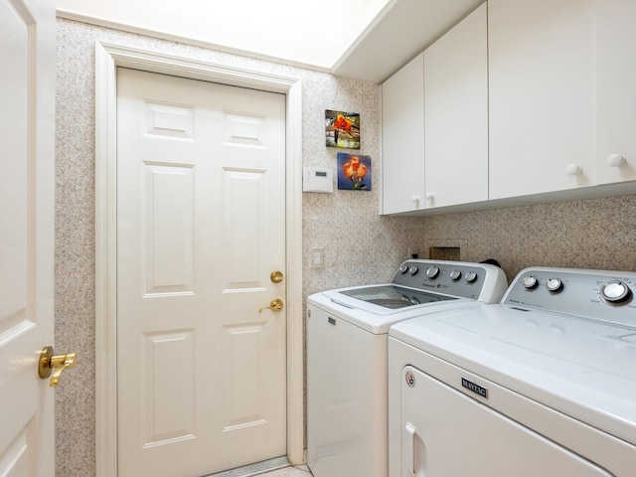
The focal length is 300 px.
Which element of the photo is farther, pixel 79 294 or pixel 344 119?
pixel 344 119

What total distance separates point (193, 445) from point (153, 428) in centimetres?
22

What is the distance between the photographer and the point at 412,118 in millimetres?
1540

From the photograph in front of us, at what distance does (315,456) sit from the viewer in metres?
1.49

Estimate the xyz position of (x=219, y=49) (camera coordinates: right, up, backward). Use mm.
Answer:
(-494, 945, -1514)

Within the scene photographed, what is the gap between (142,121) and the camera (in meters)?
1.47

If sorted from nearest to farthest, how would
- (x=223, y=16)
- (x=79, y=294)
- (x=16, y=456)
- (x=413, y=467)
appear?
(x=16, y=456)
(x=413, y=467)
(x=79, y=294)
(x=223, y=16)

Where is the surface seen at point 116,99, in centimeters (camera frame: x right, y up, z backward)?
(-94, 65, -142)

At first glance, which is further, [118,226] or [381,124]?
[381,124]

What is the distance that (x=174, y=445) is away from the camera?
1.49m

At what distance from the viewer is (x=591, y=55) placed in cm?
84

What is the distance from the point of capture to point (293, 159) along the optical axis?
1648mm

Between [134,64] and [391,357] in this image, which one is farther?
[134,64]

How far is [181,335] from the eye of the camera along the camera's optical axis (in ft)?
4.96

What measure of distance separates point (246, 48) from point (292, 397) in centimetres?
186

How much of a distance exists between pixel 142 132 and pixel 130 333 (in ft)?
3.15

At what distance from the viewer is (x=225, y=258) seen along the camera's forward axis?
5.21ft

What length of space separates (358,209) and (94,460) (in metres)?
1.74

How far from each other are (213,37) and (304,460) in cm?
227

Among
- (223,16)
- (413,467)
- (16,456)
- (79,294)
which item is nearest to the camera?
(16,456)

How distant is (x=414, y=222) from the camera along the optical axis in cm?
194

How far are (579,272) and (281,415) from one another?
1541 millimetres

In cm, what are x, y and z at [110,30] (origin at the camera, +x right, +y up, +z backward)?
(-93, 94, -137)
